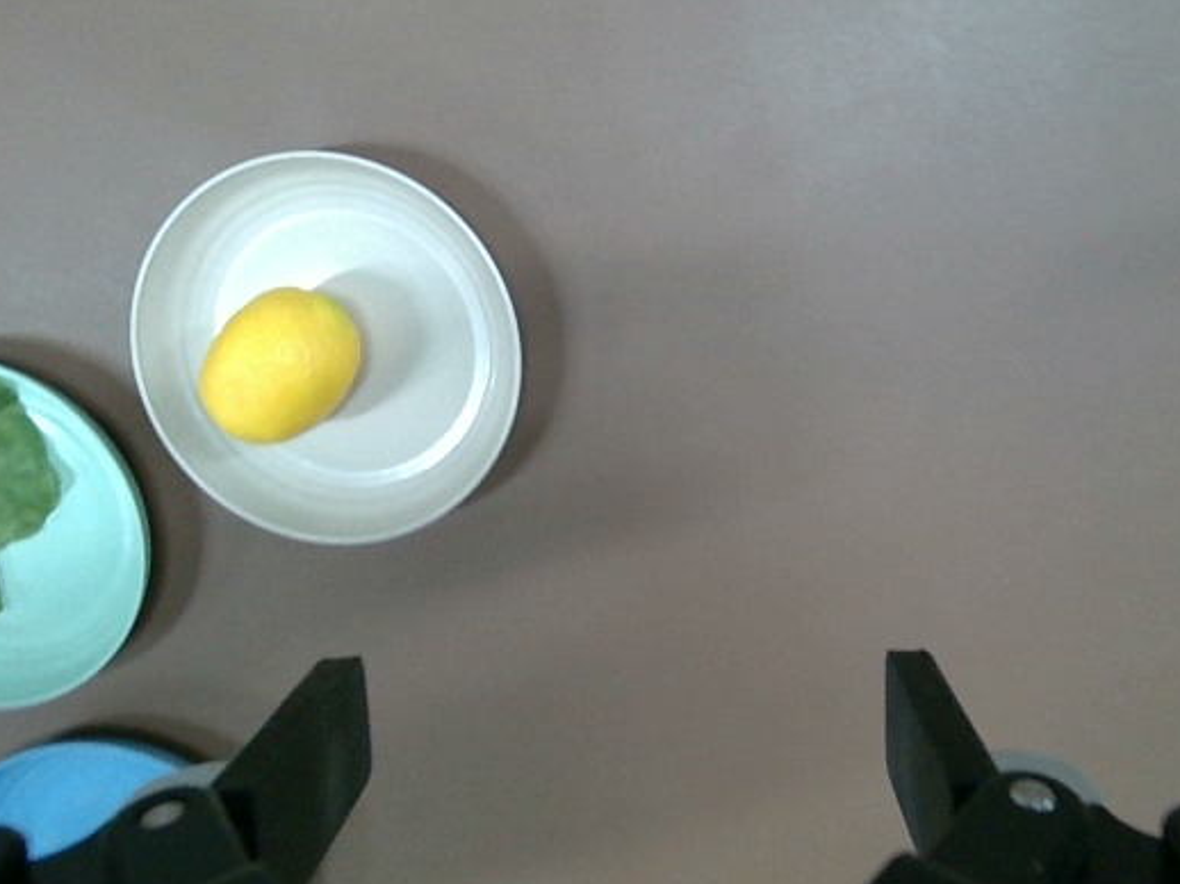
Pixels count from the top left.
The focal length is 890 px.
1. Would a rightward swipe starting at the lemon, as seen by the camera, head toward the lettuce?
No
2. Suppose the lemon stays put and the lettuce is blown toward it. Would the lettuce drift to the right in the photo?
Yes
